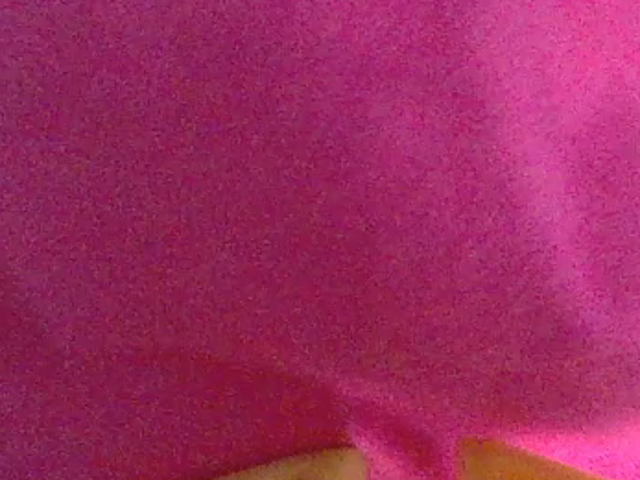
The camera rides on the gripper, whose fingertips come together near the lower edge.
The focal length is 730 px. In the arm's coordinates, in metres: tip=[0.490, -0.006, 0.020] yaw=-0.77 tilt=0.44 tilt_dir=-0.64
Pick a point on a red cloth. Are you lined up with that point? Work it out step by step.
Red cloth: at (259, 113)
Going straight down, the gripper lands at: (399, 478)
Offset right in the picture ≈ -0.014 m
Offset up in the picture ≈ 0.050 m
Picture right, in the arm's axes = (cos(yaw), sin(yaw)) = (cos(-0.77), sin(-0.77)) = (0.718, -0.696)
Picture up, in the arm's axes = (-sin(yaw), cos(yaw)) = (0.696, 0.718)
Move = offset right * picture right + offset up * picture up = -0.014 * (0.718, -0.696) + 0.050 * (0.696, 0.718) = (0.025, 0.046) m
New position = tip + move = (0.490, -0.006) + (0.025, 0.046) = (0.515, 0.040) m
Distance to move = sqrt(0.025^2 + 0.046^2) = 0.052 m
Lined up (within 0.02 m)? 0.052 >= 0.02, so no
